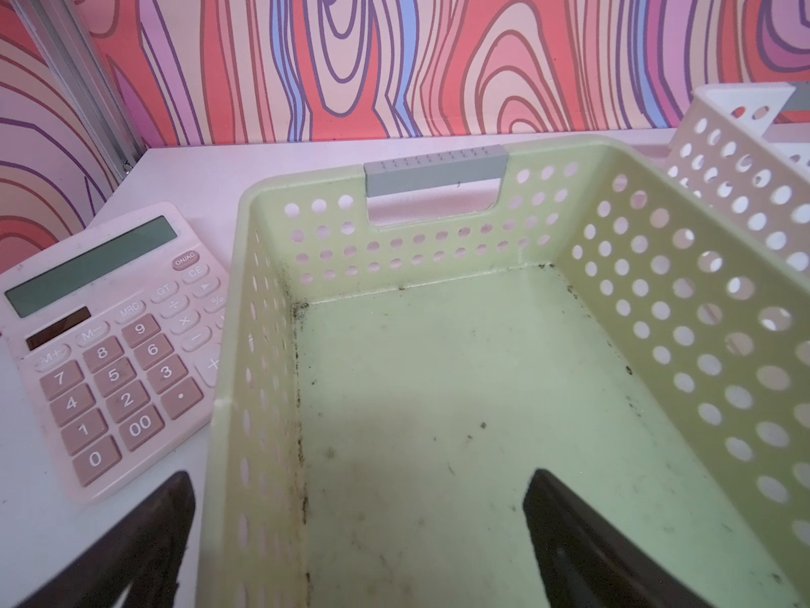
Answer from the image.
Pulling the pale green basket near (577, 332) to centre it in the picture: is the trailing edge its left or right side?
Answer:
right
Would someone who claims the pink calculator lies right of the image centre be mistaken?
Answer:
yes
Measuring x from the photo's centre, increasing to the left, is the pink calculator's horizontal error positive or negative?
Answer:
positive
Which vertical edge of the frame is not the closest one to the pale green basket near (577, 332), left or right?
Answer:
left
